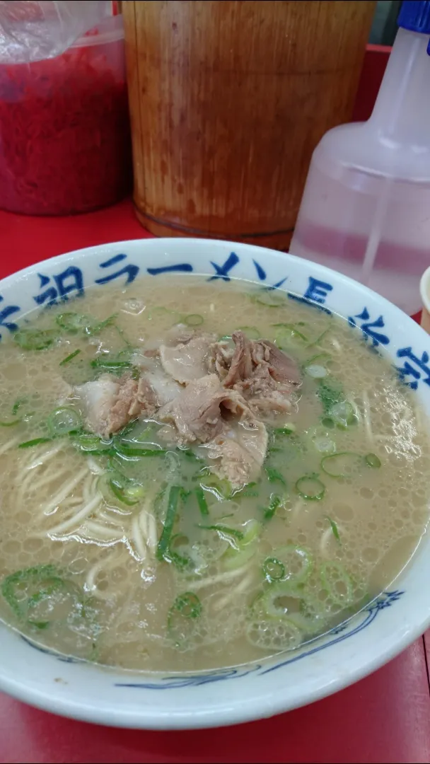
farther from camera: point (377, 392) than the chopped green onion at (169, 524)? Yes.
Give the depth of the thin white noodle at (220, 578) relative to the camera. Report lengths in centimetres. Approximately 27.1 centimetres.
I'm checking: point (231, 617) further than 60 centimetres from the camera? No.
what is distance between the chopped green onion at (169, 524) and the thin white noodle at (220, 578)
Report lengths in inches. Approximately 1.3 inches.
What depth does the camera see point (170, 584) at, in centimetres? Approximately 26.8 centimetres.
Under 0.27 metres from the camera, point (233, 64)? No.
